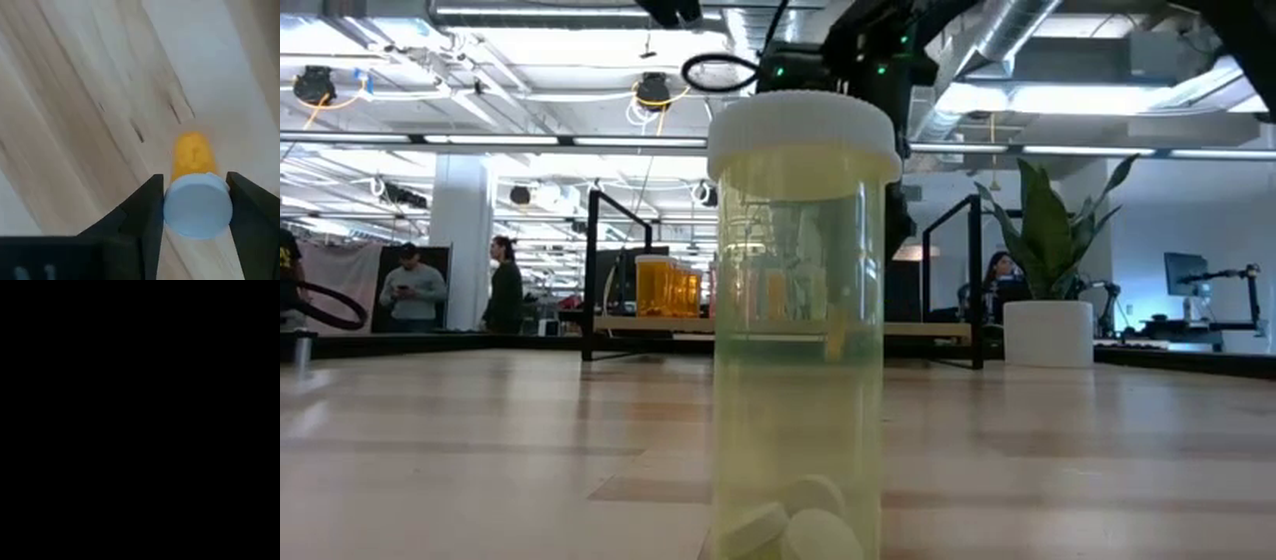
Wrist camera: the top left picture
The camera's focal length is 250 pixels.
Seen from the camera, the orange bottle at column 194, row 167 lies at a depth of 11.2 centimeters.
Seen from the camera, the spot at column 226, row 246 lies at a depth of 17.9 centimeters.
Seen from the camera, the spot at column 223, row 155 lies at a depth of 16.6 centimeters.
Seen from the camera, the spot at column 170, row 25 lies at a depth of 15.4 centimeters.
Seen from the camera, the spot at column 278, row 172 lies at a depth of 16.4 centimeters.
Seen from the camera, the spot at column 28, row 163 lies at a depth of 18.1 centimeters.
